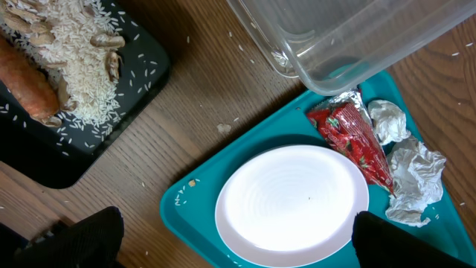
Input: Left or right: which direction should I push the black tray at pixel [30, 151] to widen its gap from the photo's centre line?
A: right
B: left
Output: B
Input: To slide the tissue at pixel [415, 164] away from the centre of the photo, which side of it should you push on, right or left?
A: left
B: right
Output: A
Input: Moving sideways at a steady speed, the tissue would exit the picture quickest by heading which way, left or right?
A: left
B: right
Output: B
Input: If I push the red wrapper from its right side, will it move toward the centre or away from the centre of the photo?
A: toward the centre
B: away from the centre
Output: A
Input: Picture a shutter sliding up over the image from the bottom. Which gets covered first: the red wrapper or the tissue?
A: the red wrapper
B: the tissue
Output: B
